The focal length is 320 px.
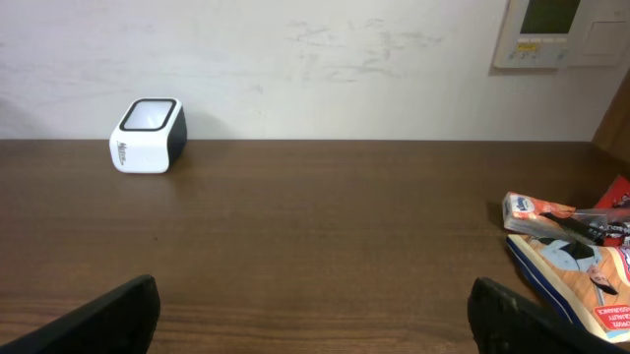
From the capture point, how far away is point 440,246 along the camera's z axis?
1.188 feet

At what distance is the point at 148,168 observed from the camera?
1.642ft

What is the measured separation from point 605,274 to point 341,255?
238 millimetres

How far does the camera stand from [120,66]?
0.57m

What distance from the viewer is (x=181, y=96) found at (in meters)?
0.60

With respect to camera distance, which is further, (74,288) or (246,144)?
(246,144)

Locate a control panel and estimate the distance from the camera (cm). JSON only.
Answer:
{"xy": [561, 32], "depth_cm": 53.4}

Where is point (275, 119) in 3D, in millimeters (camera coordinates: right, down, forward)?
(-71, -109, 618)

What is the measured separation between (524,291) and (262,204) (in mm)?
310

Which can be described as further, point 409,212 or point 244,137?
point 244,137

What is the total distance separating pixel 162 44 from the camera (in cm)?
55.5

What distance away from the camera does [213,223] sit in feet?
1.29

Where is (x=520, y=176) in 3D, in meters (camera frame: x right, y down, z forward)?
(0.331, 0.001, 0.505)

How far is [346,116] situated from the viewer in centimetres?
61.4

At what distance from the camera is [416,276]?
0.32 meters

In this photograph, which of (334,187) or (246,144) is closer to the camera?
(334,187)

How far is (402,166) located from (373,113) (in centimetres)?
13.3

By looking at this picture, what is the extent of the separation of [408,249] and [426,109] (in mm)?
342
